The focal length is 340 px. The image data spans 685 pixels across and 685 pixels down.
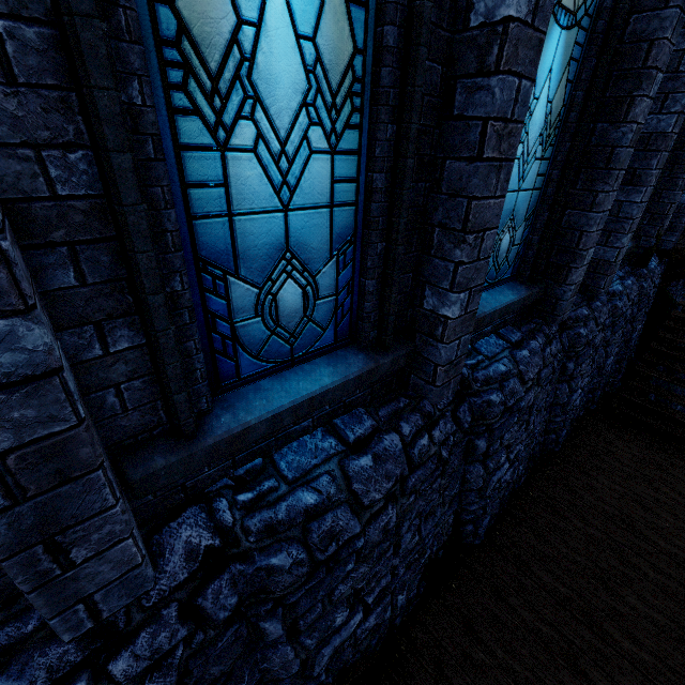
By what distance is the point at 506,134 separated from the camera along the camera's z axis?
7.84ft

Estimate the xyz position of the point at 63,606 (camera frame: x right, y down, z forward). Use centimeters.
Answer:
(-131, 124, 160)

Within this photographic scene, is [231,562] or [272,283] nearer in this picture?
[272,283]

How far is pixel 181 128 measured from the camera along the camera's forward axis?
1583mm

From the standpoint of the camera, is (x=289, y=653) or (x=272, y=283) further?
(x=289, y=653)

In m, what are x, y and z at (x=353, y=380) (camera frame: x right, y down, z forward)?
(0.09, 0.31, 2.83)

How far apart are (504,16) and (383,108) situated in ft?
2.79

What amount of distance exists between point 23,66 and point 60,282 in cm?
75

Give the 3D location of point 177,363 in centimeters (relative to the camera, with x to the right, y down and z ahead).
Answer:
(-88, 11, 183)

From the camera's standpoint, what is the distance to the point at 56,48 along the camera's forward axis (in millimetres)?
1197

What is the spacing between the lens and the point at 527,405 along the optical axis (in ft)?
16.5

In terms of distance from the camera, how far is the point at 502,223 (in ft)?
12.7

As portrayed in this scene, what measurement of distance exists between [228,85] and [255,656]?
393 cm

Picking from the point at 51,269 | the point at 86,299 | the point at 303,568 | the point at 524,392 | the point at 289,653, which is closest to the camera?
the point at 51,269

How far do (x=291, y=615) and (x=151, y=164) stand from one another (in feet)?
10.5

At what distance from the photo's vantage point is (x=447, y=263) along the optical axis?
2.82 meters

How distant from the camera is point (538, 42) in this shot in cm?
221

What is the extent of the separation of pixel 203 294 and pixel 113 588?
62.6 inches

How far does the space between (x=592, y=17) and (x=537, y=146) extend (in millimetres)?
1200

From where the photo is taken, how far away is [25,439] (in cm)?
123

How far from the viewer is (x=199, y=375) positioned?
2062mm

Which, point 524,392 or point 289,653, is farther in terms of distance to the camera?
point 524,392

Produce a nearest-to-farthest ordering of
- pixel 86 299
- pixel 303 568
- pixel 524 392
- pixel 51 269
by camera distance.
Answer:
pixel 51 269 → pixel 86 299 → pixel 303 568 → pixel 524 392
